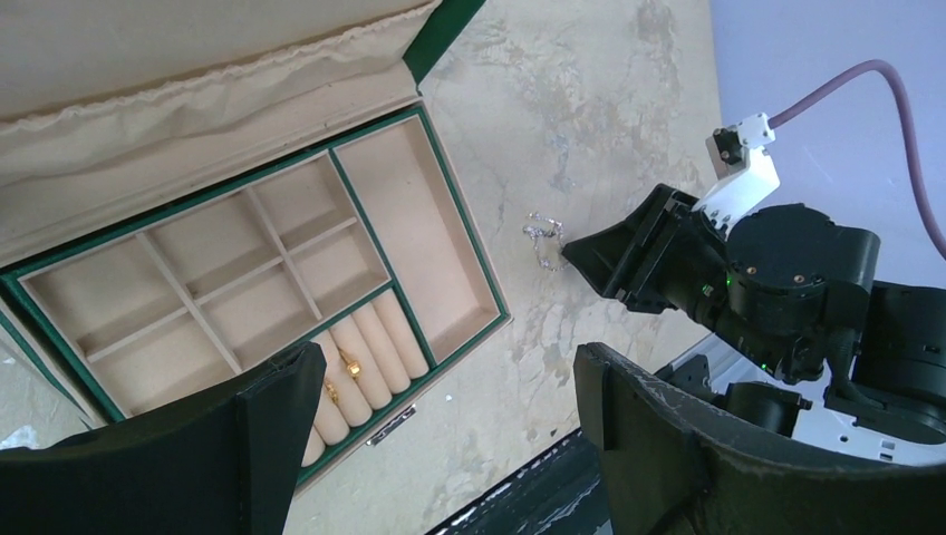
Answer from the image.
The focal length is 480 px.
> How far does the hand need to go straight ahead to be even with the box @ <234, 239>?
0.098 m
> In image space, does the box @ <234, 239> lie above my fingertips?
yes
